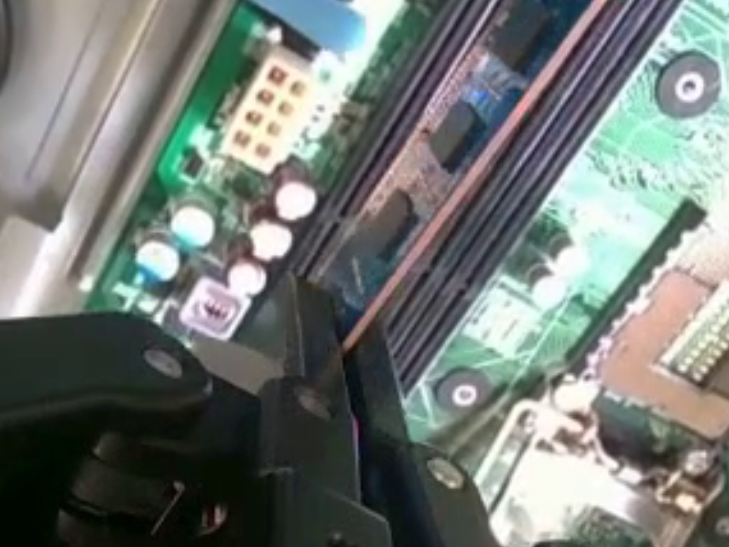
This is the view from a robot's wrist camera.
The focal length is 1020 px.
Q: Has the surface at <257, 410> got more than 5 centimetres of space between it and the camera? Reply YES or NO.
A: YES.
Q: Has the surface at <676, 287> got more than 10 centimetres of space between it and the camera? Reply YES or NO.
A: YES.
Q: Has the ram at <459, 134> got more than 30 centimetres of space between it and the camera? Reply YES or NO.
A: NO.
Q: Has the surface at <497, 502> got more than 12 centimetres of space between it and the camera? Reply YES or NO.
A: YES.
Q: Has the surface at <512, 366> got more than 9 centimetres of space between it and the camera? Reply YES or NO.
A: YES.
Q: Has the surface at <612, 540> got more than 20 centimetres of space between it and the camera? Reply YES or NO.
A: YES.
